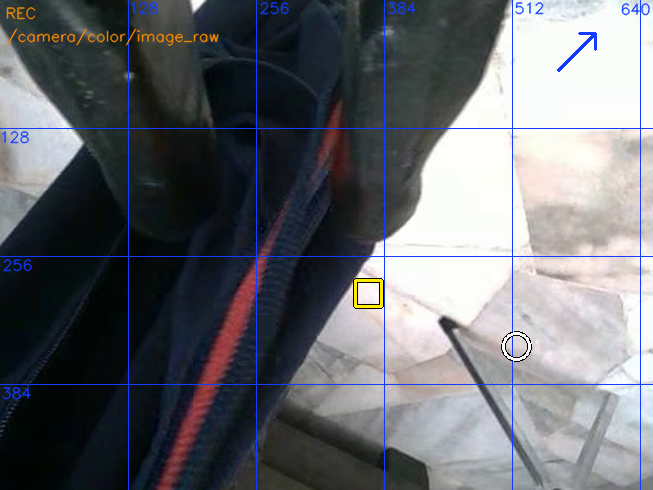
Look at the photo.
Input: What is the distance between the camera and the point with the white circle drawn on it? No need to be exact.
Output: 105 cm
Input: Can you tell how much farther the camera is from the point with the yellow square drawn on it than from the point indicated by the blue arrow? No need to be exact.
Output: 37 cm
